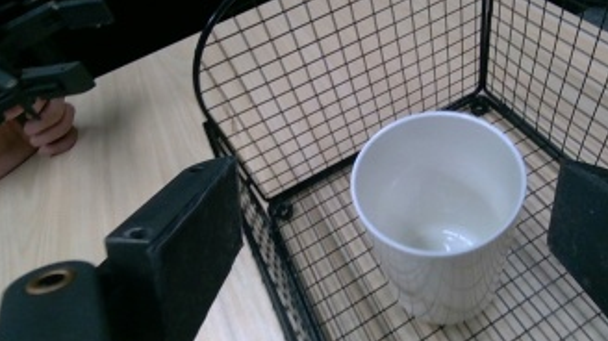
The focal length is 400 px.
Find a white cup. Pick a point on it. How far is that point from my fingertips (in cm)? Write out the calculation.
Where the fingertips would meet: pixel (387, 171), depth ≈ 11.2 cm
White cup: pixel (440, 208), depth ≈ 24.0 cm
Ahead = object depth − fingertip depth = 24.0 − 11.2 = 12.8 cm
Right of the fingertips ≈ 4.2 cm
Down from the fingertips ≈ 2.9 cm
Straight-line distance = √(ahead² + right² + down²) = √(12.8² + 4.2² + 2.9²) = 13.8 cm
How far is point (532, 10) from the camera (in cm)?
39.9
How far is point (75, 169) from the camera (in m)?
0.38
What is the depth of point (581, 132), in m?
0.30
